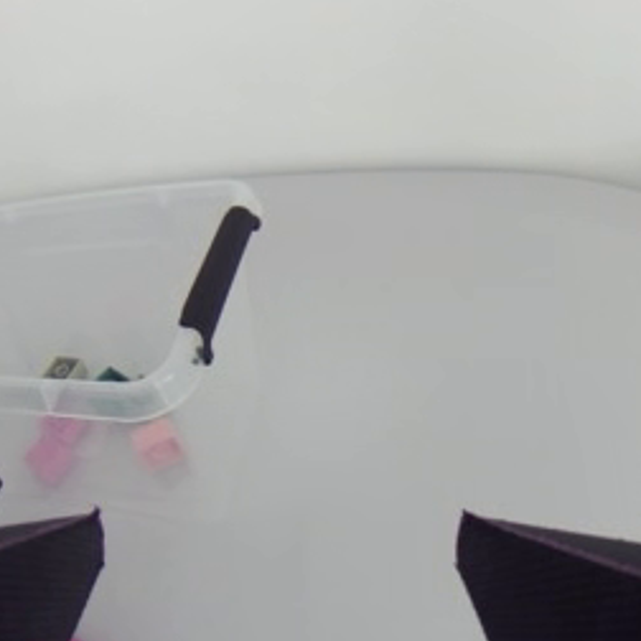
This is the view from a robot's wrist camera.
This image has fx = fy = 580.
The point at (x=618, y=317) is 0.0cm above the table.
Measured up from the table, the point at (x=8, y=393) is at 17.2cm.
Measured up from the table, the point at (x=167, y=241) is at 13.8cm.
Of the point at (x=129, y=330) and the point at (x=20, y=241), the point at (x=20, y=241) is higher.
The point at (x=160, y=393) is 17.3cm above the table.
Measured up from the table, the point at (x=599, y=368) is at 0.0cm.
